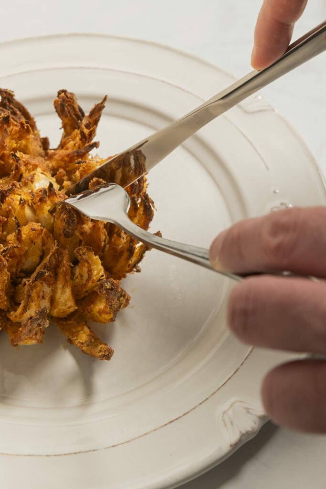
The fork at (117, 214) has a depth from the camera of 32 centimeters.
